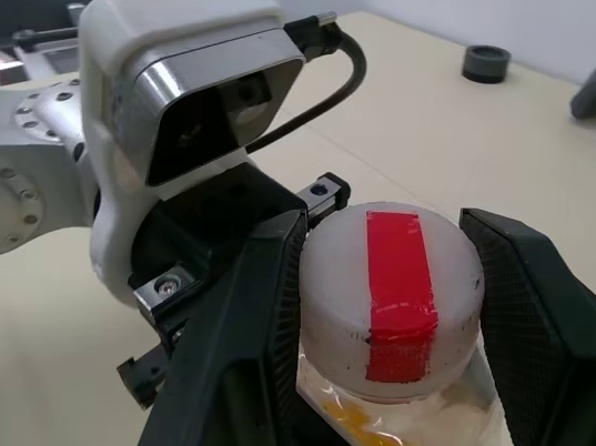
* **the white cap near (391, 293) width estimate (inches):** 1.3
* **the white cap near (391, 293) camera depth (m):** 0.079
